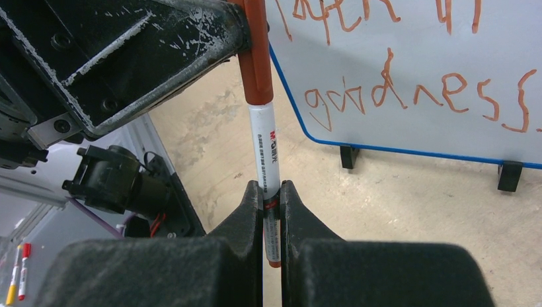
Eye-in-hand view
direct distance the surface at 525,94–the surface at 495,55: 1.5 inches.
direct distance the surface at 189,112–the surface at 116,106: 18.5 inches.
direct distance the surface at 463,178–the surface at 473,143: 1.8 inches.
